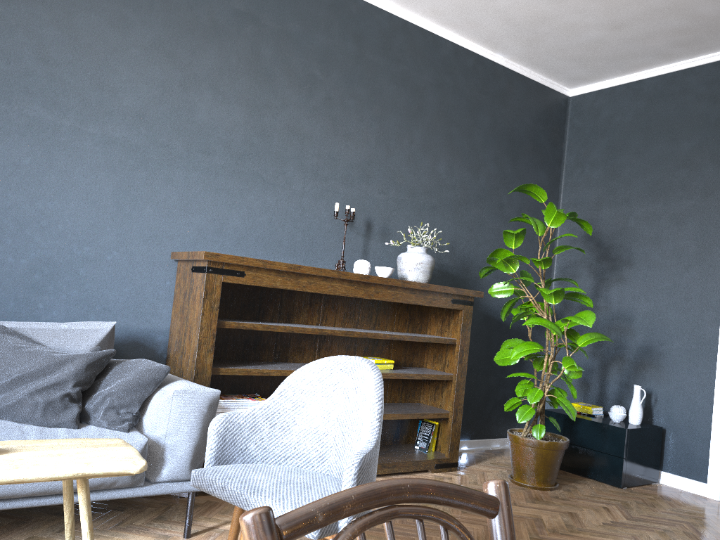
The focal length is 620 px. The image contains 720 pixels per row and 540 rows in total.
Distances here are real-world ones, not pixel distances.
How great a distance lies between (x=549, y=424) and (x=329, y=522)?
13.9 feet

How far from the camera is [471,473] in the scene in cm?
400

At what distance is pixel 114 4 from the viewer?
3.11 metres

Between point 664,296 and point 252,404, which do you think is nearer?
point 252,404

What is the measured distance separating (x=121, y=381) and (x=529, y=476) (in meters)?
2.50

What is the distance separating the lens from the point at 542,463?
12.3 feet

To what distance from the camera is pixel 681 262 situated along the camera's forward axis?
4376 millimetres

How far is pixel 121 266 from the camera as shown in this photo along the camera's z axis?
125 inches

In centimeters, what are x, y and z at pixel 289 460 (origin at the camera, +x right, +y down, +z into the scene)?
(-25, 63, 219)

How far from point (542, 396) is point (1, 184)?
3122mm

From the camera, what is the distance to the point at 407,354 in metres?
4.25

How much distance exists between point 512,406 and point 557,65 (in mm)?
2650

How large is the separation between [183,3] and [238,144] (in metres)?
0.77

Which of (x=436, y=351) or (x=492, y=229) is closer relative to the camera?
(x=436, y=351)

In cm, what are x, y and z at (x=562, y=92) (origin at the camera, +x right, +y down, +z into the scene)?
(169, -157, 522)

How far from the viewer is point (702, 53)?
14.3ft

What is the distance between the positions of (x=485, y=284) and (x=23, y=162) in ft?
10.4

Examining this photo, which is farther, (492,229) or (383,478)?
(492,229)

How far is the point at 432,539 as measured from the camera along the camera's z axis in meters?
2.75

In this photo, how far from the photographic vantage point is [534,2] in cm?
391

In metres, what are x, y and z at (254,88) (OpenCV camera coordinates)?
(-0.61, -1.10, 3.57)

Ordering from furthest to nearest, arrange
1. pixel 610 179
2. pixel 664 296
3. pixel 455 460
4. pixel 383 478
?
1. pixel 610 179
2. pixel 664 296
3. pixel 455 460
4. pixel 383 478

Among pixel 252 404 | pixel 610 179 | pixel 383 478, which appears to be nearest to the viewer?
pixel 252 404
